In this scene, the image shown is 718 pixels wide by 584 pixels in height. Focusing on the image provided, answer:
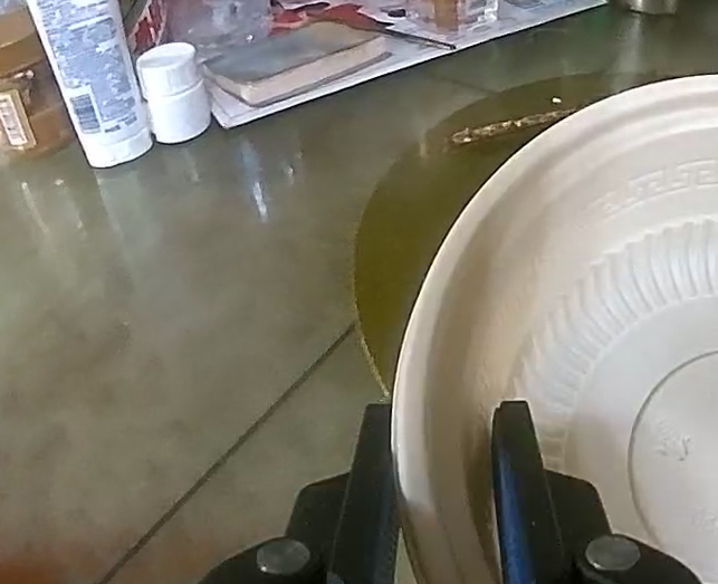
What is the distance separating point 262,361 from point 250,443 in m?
0.042

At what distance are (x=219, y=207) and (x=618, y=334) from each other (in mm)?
276

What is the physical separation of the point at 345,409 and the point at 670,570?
0.219 m

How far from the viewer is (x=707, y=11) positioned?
0.483 metres

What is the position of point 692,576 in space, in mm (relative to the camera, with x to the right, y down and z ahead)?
(38, 34, 69)

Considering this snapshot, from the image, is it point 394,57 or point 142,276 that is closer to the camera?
point 142,276

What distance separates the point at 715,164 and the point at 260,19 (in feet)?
1.236

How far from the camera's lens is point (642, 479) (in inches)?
5.39

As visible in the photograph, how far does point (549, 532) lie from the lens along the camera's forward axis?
0.273ft

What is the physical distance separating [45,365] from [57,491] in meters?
0.072

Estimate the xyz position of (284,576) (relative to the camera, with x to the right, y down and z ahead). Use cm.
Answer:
(-1.0, 3.4, 7.7)

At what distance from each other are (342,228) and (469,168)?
74 mm

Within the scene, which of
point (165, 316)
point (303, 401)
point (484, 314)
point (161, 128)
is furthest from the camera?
point (161, 128)

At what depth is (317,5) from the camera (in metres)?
0.508

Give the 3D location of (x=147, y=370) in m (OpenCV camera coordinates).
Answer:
(-0.099, 0.037, 0.310)

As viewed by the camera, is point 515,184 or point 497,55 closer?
point 515,184

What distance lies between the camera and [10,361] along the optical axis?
1.051 ft

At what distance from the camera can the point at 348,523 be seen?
8.8cm

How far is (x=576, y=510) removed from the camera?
87 mm

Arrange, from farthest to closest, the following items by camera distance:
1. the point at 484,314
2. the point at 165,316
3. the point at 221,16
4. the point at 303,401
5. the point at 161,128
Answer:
1. the point at 221,16
2. the point at 161,128
3. the point at 165,316
4. the point at 303,401
5. the point at 484,314

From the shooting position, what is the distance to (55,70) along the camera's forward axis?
1.119ft

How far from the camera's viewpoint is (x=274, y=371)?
30.2 centimetres
